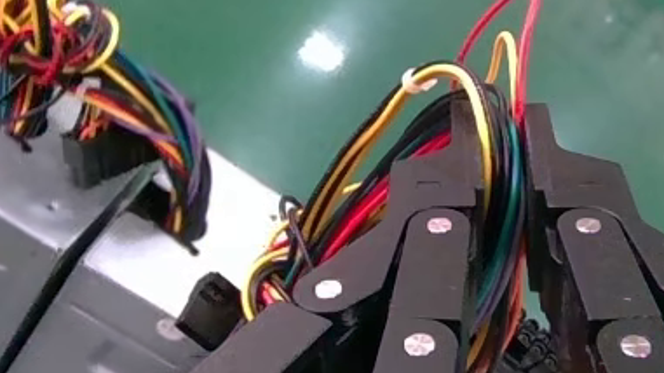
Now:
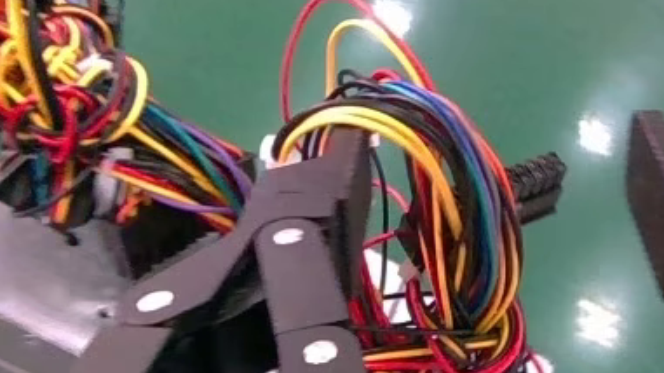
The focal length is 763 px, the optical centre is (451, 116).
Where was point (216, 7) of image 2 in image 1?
[154, 16]
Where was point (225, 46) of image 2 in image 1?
[158, 54]
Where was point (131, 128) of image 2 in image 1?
[103, 64]
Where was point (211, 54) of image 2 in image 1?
[143, 61]
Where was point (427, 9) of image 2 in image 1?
[360, 42]
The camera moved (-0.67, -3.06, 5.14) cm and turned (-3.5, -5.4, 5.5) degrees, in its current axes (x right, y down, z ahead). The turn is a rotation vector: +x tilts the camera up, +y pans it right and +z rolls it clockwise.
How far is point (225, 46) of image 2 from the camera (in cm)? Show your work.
Same point in image 1: (158, 54)
Lens distortion: small
Corrected for the turn = (158, 54) rotated by (3.5, 5.4, -5.5) degrees = (230, 34)
Disparity in y = 34 − 46 = -12 px
Pixels from centre = 34 − 116 = -82 px
Depth = (focal length × move down − pixels from centre × move ahead) ÷ disparity = (763 × (-3.06) − (-82) × 5.14) ÷ (-12) = (-2334.78 − (-421.48)) ÷ (-12) = -1913.3 ÷ (-12) = 159.4 cm
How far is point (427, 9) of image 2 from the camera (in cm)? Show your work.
Same point in image 1: (360, 42)
Lens distortion: small
Corrected for the turn = (360, 42) rotated by (3.5, 5.4, -5.5) degrees = (423, 1)
Disparity in y = 1 − 9 = -8 px, too small to triangulate
Estimated depth ≈ 201.8 cm
